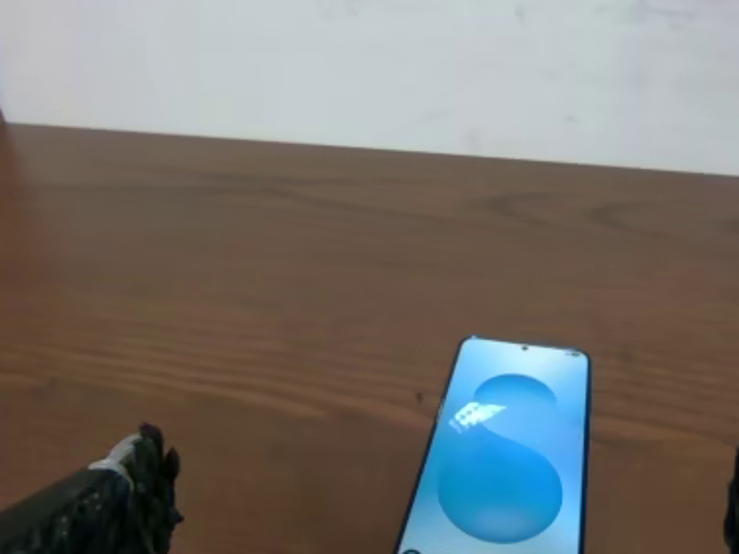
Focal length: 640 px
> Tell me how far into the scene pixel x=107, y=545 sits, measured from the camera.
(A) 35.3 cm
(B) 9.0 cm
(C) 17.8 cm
(B)
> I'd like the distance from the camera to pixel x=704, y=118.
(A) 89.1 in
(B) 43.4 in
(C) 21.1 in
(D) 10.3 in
(C)
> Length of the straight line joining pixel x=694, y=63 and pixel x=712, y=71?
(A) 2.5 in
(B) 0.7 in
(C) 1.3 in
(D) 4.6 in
(B)
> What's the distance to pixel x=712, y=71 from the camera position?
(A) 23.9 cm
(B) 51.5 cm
(B)
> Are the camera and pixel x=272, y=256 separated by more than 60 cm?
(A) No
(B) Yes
(A)
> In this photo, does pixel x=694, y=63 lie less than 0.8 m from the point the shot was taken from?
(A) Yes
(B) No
(A)
